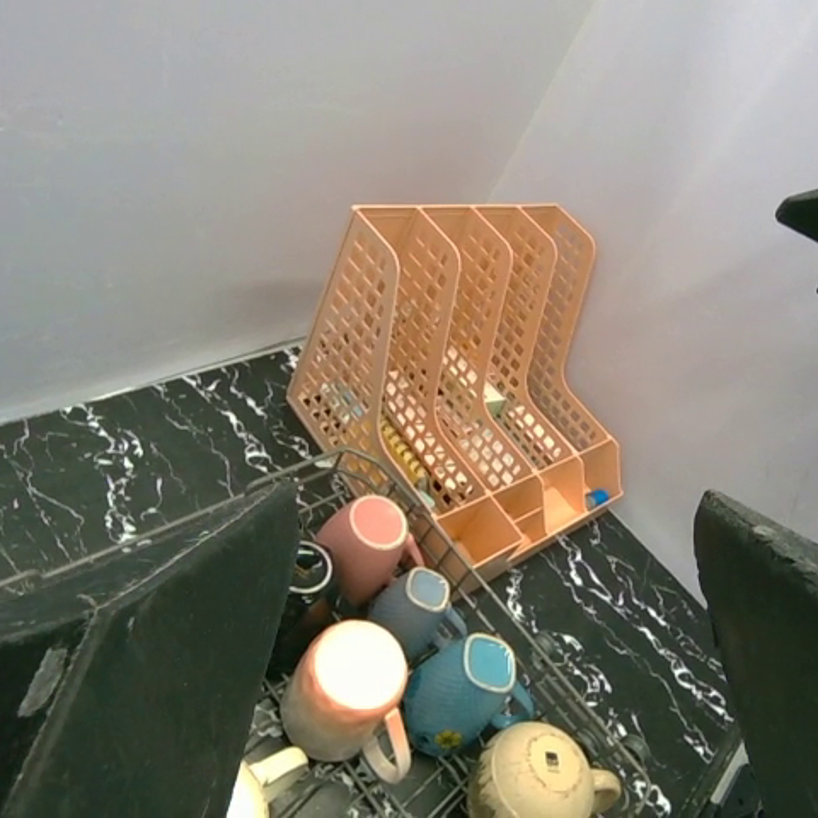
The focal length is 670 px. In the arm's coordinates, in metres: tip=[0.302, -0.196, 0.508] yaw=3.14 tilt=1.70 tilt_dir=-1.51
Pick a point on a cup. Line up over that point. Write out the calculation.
Cup: pixel (345, 691)
Spot straight below the gripper: below the image
Error right in the image ≈ 0.067 m
Error up in the image ≈ 0.138 m
Image right, in the arm's axes = (cos(yaw), sin(yaw)) = (cos(3.14), sin(3.14)) = (-1.000, 0.002)
Image up, in the arm's axes = (-sin(yaw), cos(yaw)) = (-0.002, -1.000)
Move = error right × image right + error up × image up = 0.067 × (-1.000, 0.002) + 0.138 × (-0.002, -1.000) = (-0.067, -0.138) m
Target = tip + move = (0.302, -0.196) + (-0.067, -0.138) = (0.235, -0.334) m
Length of the move = √((-0.067)² + (-0.138)²) = 0.153 m
Lined up to begin with (within 0.02 m)? 0.153 ≥ 0.02, so no
